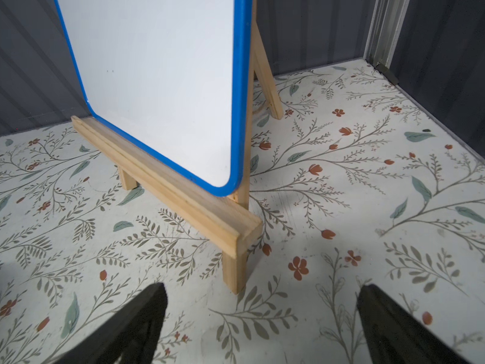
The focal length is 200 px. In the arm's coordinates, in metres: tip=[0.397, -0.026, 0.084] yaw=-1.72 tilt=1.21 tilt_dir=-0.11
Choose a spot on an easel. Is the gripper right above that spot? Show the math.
Easel: at (234, 233)
Where the gripper would land: (277, 327)
Gap right in the picture ≈ -0.013 m
Gap up in the picture ≈ 0.022 m
Picture right, in the arm's axes = (cos(yaw), sin(yaw)) = (cos(-1.72), sin(-1.72)) = (-0.149, -0.989)
Picture up, in the arm's axes = (-sin(yaw), cos(yaw)) = (0.989, -0.149)
Move = gap right · picture right + gap up · picture up = -0.013 · (-0.149, -0.989) + 0.022 · (0.989, -0.149) = (0.024, 0.010) m
New position = tip + move = (0.397, -0.026) + (0.024, 0.010) = (0.421, -0.016) m
Length of the move = √(0.024² + 0.010²) = 0.026 m
Lined up (within 0.02 m)? 0.026 ≥ 0.02, so no
